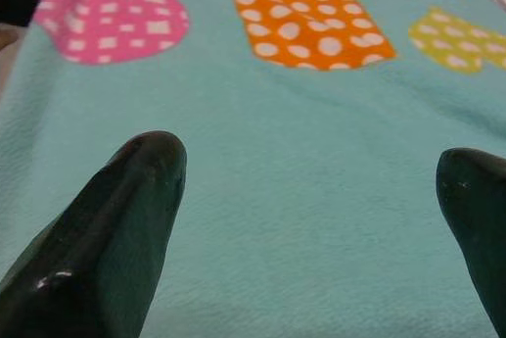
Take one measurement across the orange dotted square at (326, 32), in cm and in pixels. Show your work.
True size ≈ 13.2 cm
Endpoints: (244, 24), (385, 38)
Size in the image = √((385 - 244)² + (38 - 24)²) = 142 px
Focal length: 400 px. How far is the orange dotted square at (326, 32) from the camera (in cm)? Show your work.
Distance = focal length · true size / size in the image = 400 · 13.2 / 142 = 37.2 cm
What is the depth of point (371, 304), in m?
0.182
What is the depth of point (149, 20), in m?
0.326
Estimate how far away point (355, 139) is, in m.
0.267
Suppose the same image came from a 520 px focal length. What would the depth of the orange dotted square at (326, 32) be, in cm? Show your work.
Distance = focal length · true size / size in the image = 520 · 13.2 / 142 = 48.3 cm
